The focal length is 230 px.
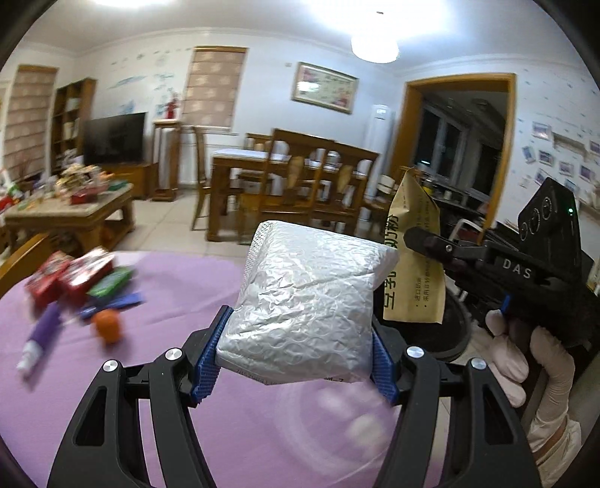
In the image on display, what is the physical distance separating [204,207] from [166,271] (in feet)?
8.143

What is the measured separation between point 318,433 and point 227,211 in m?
2.777

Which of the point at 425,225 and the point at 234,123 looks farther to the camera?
the point at 234,123

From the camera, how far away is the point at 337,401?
7.41 inches

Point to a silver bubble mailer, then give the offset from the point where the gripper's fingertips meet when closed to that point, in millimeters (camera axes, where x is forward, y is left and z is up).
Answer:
(308,300), offset (-39, -6, 15)

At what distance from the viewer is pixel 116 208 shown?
146.8 centimetres

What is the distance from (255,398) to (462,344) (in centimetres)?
31.3

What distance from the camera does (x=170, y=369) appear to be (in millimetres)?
63

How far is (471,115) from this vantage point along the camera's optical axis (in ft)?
9.166

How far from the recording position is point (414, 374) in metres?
0.062

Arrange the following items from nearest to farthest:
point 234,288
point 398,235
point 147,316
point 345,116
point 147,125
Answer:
point 398,235 < point 147,316 < point 234,288 < point 147,125 < point 345,116

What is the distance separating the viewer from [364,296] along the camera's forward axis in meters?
0.094

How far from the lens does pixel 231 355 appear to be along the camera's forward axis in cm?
8.0

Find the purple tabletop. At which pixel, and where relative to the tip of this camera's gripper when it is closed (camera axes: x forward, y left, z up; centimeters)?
(187, 277), offset (18.9, 16.0, -0.5)

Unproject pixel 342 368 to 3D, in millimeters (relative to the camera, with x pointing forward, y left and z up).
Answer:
(78, -18, -44)

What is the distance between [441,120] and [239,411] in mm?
5171

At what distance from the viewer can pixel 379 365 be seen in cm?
7.8

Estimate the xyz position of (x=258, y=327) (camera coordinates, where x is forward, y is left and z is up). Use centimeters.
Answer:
(8.5, 1.4, -2.9)

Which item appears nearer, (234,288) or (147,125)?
(234,288)
